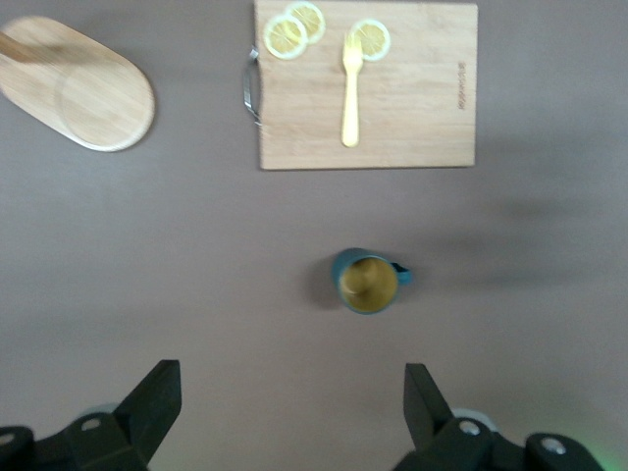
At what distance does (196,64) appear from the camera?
0.549 metres

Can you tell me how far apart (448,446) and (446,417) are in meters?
0.019

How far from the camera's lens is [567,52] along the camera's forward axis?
0.607 m

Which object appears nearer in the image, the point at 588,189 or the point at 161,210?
the point at 161,210

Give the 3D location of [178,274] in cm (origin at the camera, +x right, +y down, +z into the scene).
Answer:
(-21.1, 5.3, 57.7)

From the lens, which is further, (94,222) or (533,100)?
(533,100)

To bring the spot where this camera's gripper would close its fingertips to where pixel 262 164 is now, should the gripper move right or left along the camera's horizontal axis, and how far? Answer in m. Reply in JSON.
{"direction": "left", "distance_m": 0.070}

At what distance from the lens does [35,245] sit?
1.805 feet

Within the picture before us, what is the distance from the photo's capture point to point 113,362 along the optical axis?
579 millimetres

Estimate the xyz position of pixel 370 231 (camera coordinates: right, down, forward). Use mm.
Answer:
(85, -14, 605)

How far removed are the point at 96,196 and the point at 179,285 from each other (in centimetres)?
17.5

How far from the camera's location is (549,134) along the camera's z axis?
620mm

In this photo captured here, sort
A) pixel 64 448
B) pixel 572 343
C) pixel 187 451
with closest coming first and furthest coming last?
pixel 64 448
pixel 187 451
pixel 572 343

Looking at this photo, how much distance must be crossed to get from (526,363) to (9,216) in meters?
0.853

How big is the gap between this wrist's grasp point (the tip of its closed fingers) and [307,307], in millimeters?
442

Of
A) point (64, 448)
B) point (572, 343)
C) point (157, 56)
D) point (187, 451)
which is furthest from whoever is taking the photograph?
point (572, 343)

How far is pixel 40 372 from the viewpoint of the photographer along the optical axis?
1.866ft

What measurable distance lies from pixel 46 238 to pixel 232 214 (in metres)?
0.270

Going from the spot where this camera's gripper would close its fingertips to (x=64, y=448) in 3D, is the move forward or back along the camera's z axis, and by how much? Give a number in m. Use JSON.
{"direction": "back", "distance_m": 0.066}

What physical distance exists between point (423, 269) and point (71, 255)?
1.776 feet

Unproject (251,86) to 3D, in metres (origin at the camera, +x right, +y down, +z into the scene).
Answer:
(-0.096, -0.225, 0.558)

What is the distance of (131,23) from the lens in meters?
0.534

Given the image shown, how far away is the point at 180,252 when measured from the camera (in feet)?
1.883

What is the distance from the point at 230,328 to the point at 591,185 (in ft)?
2.108

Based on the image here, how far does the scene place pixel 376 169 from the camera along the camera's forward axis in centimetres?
59.5

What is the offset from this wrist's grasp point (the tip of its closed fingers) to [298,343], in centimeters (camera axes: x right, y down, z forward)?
(-1.9, 10.5, 44.4)
